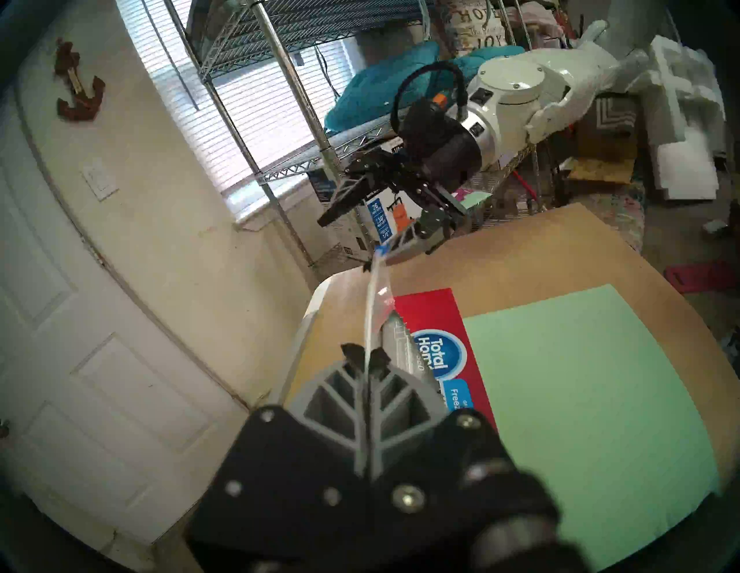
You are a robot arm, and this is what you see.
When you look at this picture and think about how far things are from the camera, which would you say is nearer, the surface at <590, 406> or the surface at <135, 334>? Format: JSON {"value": "surface at <590, 406>"}
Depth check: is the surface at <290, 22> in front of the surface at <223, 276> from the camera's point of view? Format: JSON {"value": true}
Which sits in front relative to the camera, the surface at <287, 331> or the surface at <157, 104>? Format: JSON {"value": "surface at <157, 104>"}
